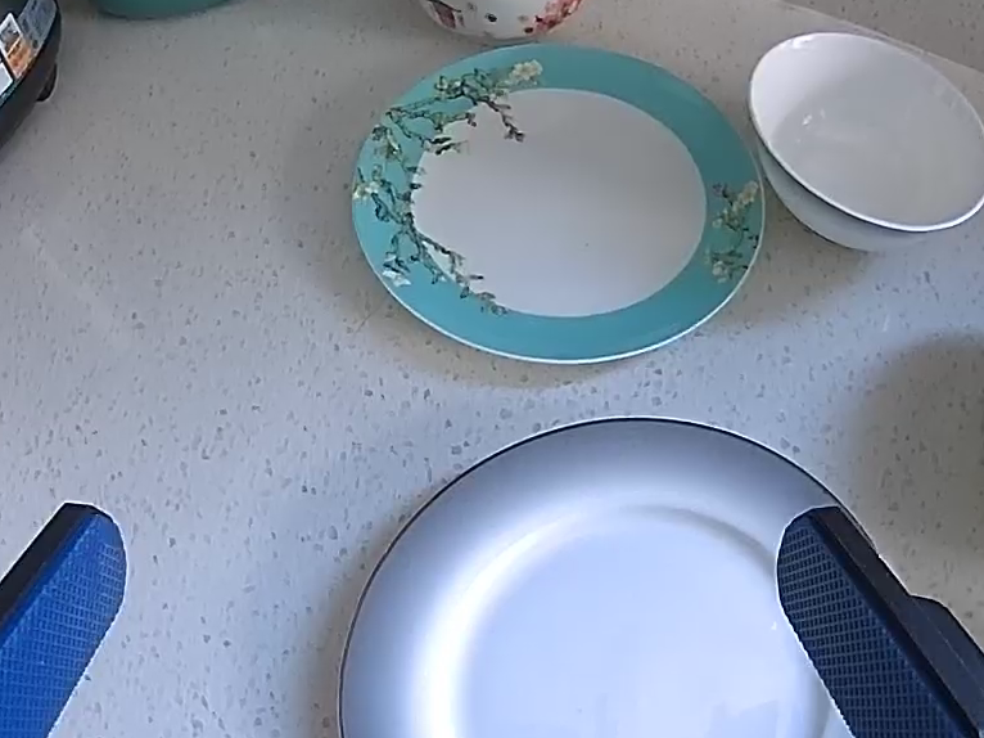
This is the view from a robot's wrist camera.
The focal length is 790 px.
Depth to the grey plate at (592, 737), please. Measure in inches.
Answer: 9.2 inches
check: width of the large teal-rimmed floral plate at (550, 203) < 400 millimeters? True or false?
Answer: True
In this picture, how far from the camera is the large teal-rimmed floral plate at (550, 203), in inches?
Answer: 14.0 inches
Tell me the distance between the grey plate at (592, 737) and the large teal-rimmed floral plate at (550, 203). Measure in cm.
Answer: 22.7 centimeters
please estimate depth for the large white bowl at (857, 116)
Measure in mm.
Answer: 339 millimeters
